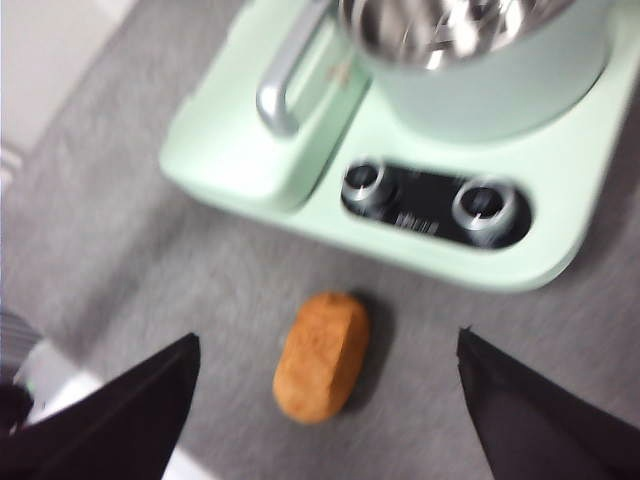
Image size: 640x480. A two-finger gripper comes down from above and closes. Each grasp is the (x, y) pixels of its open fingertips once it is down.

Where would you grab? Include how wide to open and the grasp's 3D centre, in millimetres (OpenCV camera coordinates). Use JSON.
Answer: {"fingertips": [[340, 158], [390, 230]], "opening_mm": 82, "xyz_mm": [26, -34, 325]}

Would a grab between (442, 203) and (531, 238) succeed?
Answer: Yes

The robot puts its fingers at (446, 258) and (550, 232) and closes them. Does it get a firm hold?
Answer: No

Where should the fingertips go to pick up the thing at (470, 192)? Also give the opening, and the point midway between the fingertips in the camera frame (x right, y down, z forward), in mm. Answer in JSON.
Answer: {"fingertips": [[442, 229], [535, 197]], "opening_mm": 56, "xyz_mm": [97, -15, 274]}

